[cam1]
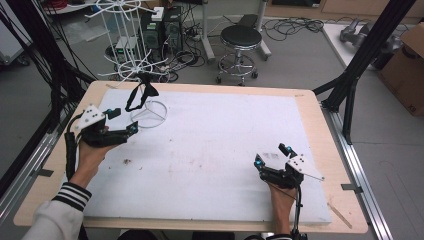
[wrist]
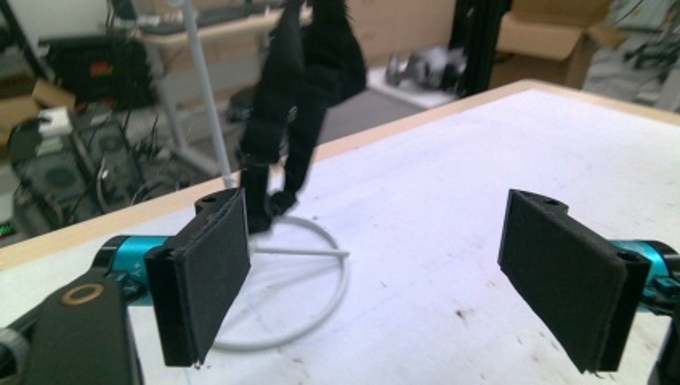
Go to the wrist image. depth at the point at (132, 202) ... 146 cm
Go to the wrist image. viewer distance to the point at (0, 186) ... 163 cm
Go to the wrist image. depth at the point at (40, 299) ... 27 cm
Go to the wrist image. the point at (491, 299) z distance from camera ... 25 cm
